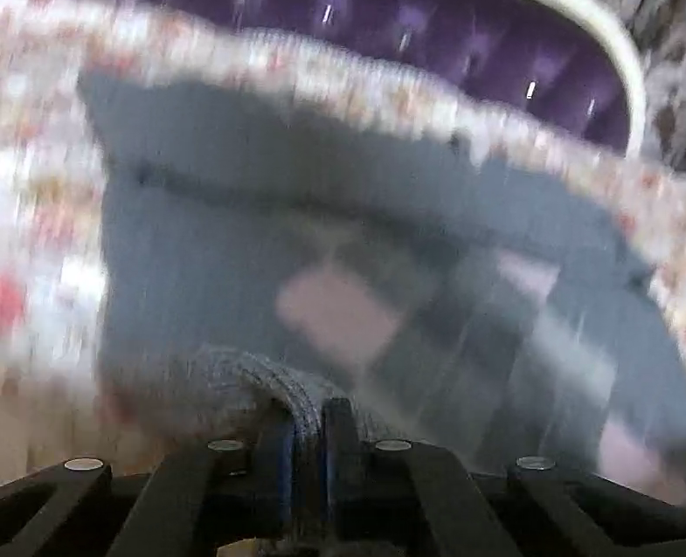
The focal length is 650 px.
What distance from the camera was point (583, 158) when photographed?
0.728 metres

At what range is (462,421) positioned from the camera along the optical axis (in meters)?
0.265

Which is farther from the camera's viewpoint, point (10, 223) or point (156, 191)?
point (156, 191)

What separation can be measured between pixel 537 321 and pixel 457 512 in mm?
302

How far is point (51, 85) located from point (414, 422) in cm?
33.9

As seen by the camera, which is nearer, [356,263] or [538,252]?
[356,263]

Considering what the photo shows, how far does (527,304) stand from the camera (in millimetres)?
380

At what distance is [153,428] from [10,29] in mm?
445

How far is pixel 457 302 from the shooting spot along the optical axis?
0.351 meters

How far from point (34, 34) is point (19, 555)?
0.541 metres

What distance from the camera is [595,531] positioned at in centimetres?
7.6

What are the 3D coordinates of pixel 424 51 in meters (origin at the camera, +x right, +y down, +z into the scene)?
(0.098, -0.270, 0.740)

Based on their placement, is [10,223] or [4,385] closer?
[4,385]

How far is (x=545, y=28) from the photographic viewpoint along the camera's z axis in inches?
29.65

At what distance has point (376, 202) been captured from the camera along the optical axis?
426 millimetres

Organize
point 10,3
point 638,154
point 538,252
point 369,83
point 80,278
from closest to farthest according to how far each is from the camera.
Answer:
1. point 80,278
2. point 538,252
3. point 10,3
4. point 369,83
5. point 638,154

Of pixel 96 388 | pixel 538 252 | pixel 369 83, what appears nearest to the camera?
pixel 96 388

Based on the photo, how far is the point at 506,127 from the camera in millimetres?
707

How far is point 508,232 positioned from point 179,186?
0.237m

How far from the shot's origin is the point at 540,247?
0.457m

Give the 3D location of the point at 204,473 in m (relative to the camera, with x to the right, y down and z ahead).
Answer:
(-0.020, 0.028, 0.089)

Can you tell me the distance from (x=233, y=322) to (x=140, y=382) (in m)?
0.058

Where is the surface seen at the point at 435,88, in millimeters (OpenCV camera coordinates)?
(108, -218, 724)
